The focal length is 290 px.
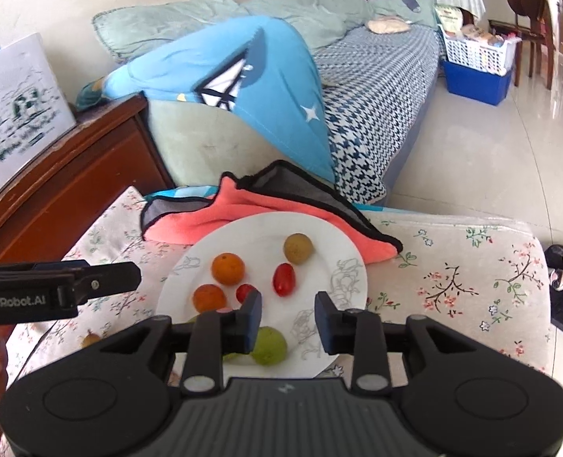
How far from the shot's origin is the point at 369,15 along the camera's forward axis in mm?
1288

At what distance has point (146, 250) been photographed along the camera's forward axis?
1.246ft

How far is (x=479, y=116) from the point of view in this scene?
1110mm

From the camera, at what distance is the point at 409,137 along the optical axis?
0.811m

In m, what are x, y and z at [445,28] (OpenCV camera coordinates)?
(0.855, -1.049, 1.090)

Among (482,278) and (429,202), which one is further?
(429,202)

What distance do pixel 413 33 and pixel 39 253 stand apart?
1.574 metres

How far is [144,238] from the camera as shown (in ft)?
1.296

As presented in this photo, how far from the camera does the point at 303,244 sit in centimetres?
27.5

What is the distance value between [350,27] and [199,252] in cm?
143.2

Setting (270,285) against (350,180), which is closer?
(270,285)

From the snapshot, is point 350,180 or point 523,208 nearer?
point 350,180

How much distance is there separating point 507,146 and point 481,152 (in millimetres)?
163

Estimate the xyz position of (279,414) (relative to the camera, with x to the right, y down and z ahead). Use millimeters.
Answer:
(-1, 35, 48)

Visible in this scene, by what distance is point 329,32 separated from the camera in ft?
3.413

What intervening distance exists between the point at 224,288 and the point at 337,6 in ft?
5.047

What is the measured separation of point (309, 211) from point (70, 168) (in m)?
0.356

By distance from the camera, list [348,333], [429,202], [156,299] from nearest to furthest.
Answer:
[348,333]
[156,299]
[429,202]

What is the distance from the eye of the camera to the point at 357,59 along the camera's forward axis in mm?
757

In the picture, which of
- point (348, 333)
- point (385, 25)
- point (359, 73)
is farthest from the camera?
point (385, 25)

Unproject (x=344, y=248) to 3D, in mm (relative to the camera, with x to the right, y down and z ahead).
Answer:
(59, 19, 272)

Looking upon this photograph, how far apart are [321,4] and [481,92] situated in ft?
3.104

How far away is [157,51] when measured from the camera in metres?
0.357
